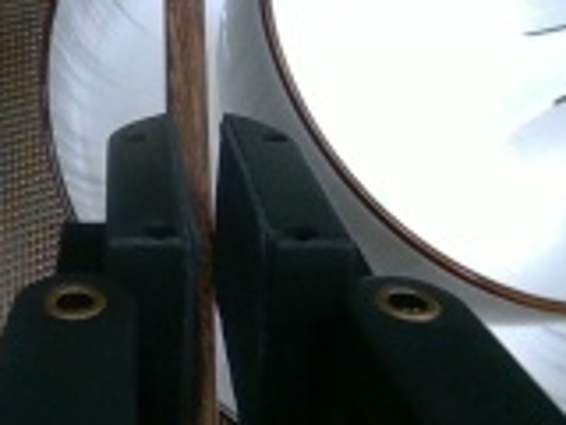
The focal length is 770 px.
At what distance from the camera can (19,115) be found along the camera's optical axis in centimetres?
19.4

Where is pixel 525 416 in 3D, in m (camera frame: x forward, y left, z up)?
(0.064, -0.017, -0.015)

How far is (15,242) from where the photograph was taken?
0.601 feet

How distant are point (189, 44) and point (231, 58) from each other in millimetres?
44

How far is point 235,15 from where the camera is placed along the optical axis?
0.513ft

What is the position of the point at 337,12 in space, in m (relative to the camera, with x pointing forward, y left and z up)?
(0.180, -0.012, 0.046)

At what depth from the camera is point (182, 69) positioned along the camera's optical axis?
0.114 meters

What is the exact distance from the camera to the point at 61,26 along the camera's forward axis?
0.172m

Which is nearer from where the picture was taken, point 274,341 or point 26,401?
point 26,401

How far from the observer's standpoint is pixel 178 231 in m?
0.079

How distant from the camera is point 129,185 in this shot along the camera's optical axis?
0.086m

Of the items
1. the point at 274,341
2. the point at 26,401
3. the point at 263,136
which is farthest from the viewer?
the point at 263,136

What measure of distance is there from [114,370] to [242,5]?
0.348ft

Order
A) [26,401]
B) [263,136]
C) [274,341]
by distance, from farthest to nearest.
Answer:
[263,136] > [274,341] > [26,401]

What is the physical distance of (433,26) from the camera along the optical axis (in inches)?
7.62

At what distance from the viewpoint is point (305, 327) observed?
81 mm

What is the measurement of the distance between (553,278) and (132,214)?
0.371 ft

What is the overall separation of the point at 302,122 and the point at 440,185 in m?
0.054

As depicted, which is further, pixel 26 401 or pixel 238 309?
pixel 238 309

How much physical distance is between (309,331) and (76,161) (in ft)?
0.333

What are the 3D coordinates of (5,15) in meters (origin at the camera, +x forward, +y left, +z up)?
(0.201, 0.077, 0.055)

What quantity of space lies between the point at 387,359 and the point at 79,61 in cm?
13.4
